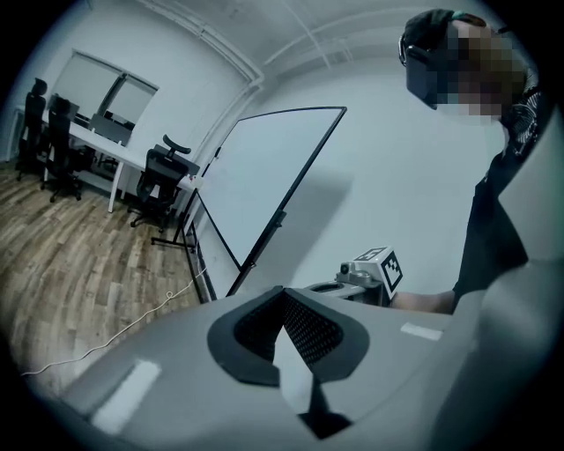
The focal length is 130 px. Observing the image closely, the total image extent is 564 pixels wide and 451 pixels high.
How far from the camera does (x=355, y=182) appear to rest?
2.312 feet

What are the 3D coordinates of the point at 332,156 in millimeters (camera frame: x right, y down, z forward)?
(360, -489, 844)

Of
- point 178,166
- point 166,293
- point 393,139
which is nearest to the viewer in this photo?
point 393,139

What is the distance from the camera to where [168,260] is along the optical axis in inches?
50.99

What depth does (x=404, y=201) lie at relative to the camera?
523 millimetres

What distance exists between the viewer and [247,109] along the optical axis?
2124 mm

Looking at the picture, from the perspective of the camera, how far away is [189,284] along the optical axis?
120.6cm

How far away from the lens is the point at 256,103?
84.62 inches

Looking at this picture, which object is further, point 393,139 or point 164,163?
point 164,163

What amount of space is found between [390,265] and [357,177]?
2.252ft

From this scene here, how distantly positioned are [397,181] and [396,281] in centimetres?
65.8

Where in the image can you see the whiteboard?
[265, 176]

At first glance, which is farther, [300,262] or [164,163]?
[164,163]

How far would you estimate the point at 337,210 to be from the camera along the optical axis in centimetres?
73.5

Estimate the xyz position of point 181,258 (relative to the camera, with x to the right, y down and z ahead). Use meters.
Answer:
(-1.293, 0.427, 1.452)

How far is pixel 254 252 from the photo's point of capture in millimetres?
569

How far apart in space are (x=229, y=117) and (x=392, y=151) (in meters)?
2.696

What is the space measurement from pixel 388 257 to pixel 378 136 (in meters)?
0.911

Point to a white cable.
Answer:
(133, 323)
